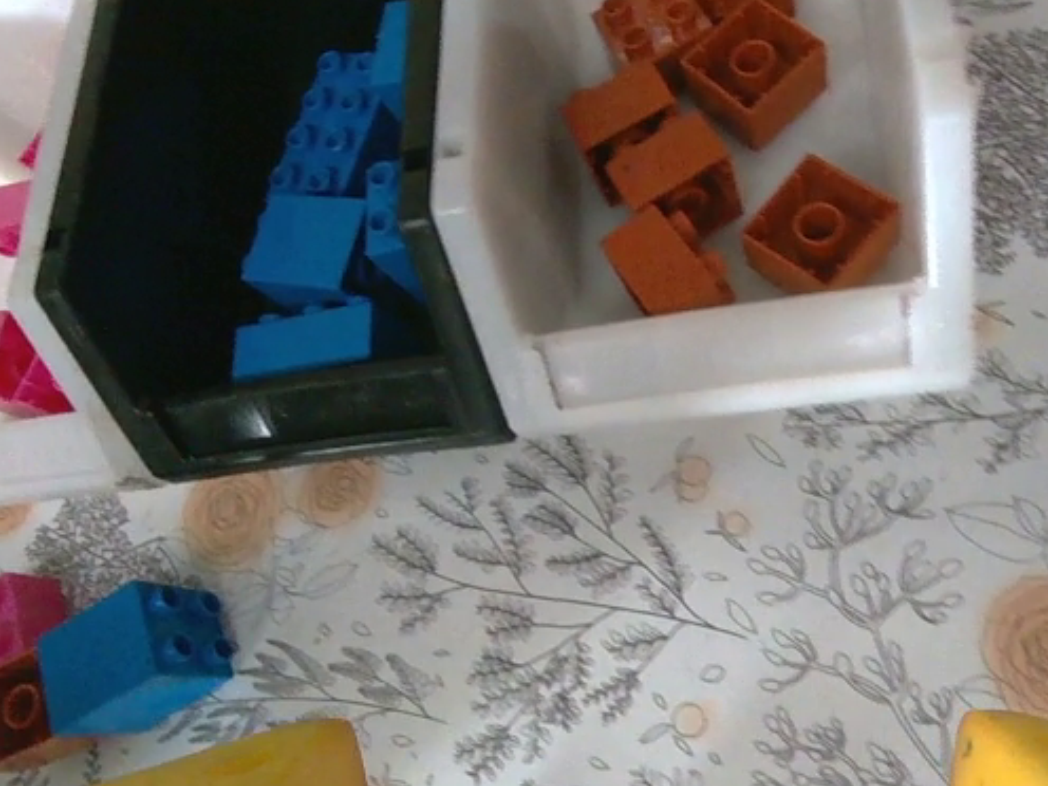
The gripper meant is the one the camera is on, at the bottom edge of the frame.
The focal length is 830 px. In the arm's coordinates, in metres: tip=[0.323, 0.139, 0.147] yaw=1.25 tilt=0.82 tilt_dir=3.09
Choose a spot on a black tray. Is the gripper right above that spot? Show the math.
Black tray: pixel (284, 429)
Spot straight below the gripper: (798, 747)
Gap right in the image ≈ -0.137 m
Gap up in the image ≈ 0.089 m
Image right, in the arm's axes = (cos(yaw), sin(yaw)) = (cos(1.25), sin(1.25)) = (0.315, 0.949)
Image up, in the arm's axes = (-sin(yaw), cos(yaw)) = (-0.949, 0.315)
Move = gap right × image right + gap up × image up = -0.137 × (0.315, 0.949) + 0.089 × (-0.949, 0.315) = (-0.128, -0.102) m
Target = tip + move = (0.323, 0.139) + (-0.128, -0.102) = (0.195, 0.037) m
Length of the move = √((-0.128)² + (-0.102)²) = 0.164 m
Lined up (within 0.02 m)? 0.164 ≥ 0.02, so no
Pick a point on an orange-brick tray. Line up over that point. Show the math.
Orange-brick tray: pixel (727, 362)
Spot straight below the gripper: (798, 747)
Gap right in the image ≈ -0.005 m
Gap up in the image ≈ 0.091 m
Image right, in the arm's axes = (cos(yaw), sin(yaw)) = (cos(1.25), sin(1.25)) = (0.315, 0.949)
Image up, in the arm's axes = (-sin(yaw), cos(yaw)) = (-0.949, 0.315)
Move = gap right × image right + gap up × image up = -0.005 × (0.315, 0.949) + 0.091 × (-0.949, 0.315) = (-0.088, 0.024) m
Target = tip + move = (0.323, 0.139) + (-0.088, 0.024) = (0.235, 0.163) m
Length of the move = √((-0.088)² + 0.024²) = 0.091 m
Lined up already (within 0.02 m)? 0.091 ≥ 0.02, so no
